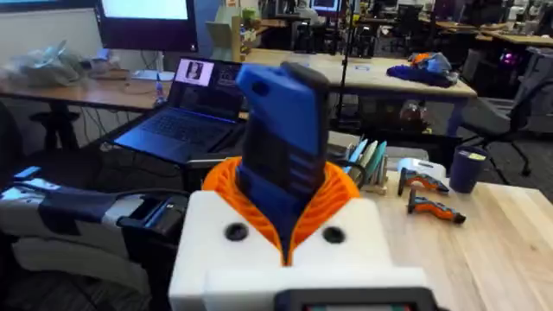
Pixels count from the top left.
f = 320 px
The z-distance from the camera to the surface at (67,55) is 1.8 meters.
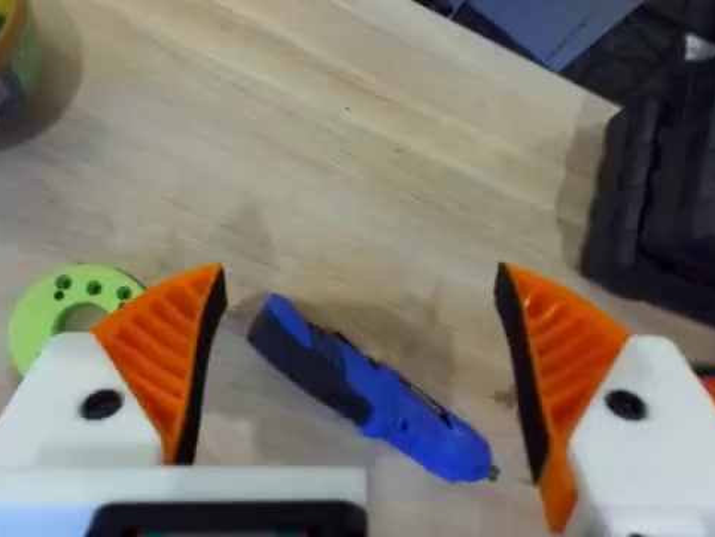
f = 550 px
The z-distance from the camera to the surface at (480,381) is 0.4 meters.
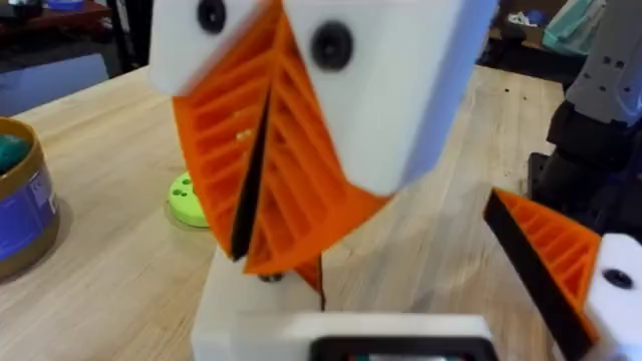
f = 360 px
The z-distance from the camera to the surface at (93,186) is 0.4 meters.
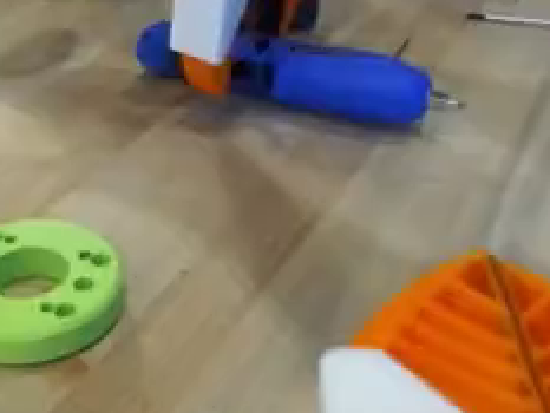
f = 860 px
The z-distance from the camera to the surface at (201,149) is 0.5 meters.
